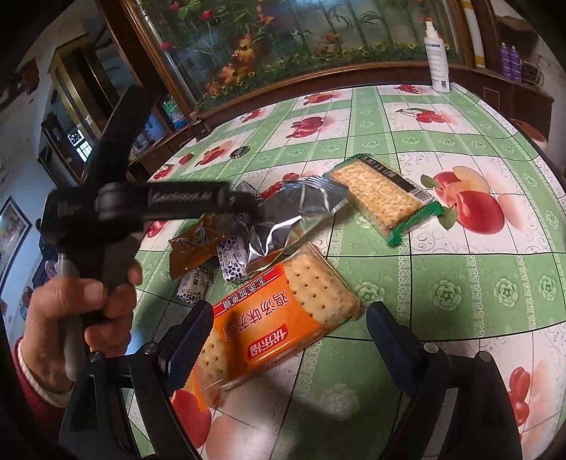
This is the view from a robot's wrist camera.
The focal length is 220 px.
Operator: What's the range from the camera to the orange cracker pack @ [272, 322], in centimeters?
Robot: 11.6
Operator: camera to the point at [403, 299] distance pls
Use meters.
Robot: 0.116
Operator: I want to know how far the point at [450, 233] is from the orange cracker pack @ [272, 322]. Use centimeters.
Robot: 13.7
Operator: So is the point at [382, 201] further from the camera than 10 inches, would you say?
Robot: No
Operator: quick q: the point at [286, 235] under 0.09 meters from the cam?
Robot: No
